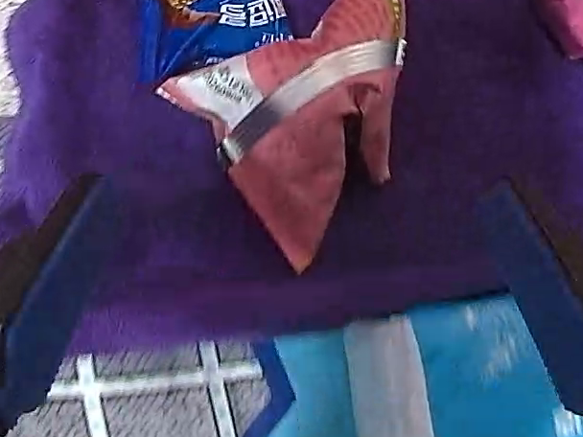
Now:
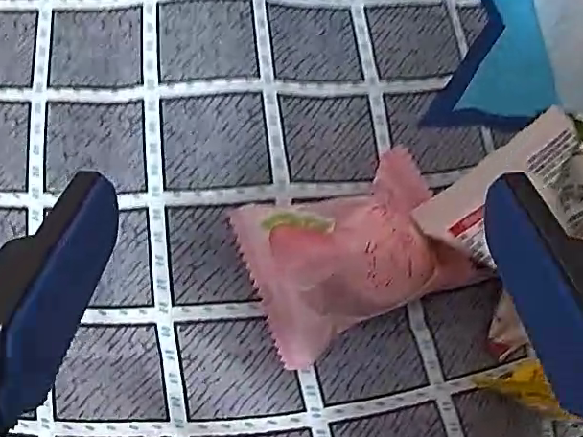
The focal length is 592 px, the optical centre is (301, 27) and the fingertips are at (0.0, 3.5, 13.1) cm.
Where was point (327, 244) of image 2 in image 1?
out of view
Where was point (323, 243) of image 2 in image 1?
out of view
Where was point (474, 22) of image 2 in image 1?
[250, 401]
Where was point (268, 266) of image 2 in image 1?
out of view
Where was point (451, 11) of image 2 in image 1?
[215, 395]
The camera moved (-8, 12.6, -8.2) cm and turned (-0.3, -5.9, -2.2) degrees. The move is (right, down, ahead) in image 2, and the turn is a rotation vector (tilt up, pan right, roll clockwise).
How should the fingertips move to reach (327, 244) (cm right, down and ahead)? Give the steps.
In image 1: out of view, so can't triangulate
Estimated depth ≈ 17.3 cm
Right of the camera ≈ 0.8 cm
Down from the camera ≈ 6.7 cm
Offset = (right, down, depth) - fingertips = (0.8, 6.7, 17.3) - (0.0, 3.5, 13.1) = (0.8, 3.2, 4.2) cm
Between the fingers? no
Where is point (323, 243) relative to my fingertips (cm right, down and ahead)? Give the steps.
In image 1: out of view, so can't triangulate
Estimated depth ≈ 17.3 cm
Right of the camera ≈ 0.7 cm
Down from the camera ≈ 6.6 cm
Offset = (right, down, depth) - fingertips = (0.7, 6.6, 17.3) - (0.0, 3.5, 13.1) = (0.7, 3.1, 4.2) cm
Between the fingers? no
